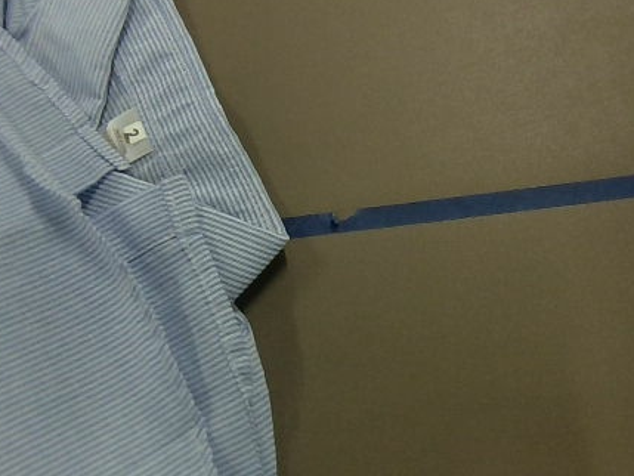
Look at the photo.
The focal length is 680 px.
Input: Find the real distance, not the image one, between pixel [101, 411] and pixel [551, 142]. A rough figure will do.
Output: 22 centimetres
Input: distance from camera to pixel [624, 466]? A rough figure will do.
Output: 25 centimetres
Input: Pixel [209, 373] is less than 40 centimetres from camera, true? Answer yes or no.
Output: yes
